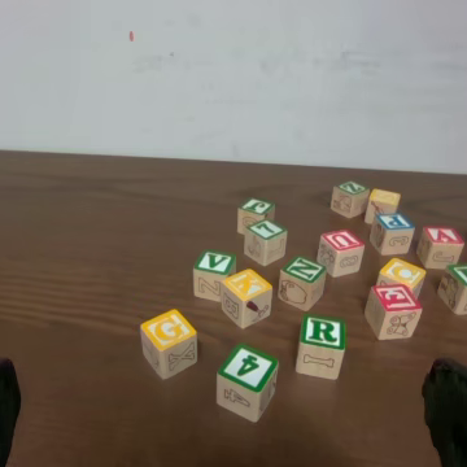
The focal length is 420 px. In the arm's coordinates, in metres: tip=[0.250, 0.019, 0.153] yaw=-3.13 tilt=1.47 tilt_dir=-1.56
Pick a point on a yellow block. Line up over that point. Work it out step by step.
Yellow block: at (167, 330)
Going straight down, the gripper lands: below the image
Offset right in the image ≈ -0.031 m
Offset up in the image ≈ 0.150 m
Image right, in the arm's axes = (cos(yaw), sin(yaw)) = (cos(-3.13), sin(-3.13)) = (-1.000, -0.012)
Image up, in the arm's axes = (-sin(yaw), cos(yaw)) = (0.012, -1.000)
Move = offset right × image right + offset up × image up = -0.031 × (-1.000, -0.012) + 0.150 × (0.012, -1.000) = (0.033, -0.150) m
New position = tip + move = (0.250, 0.019) + (0.033, -0.150) = (0.283, -0.131) m
Length of the move = √(0.033² + (-0.150)²) = 0.154 m
Lined up already (within 0.02 m)? 0.154 ≥ 0.02, so no
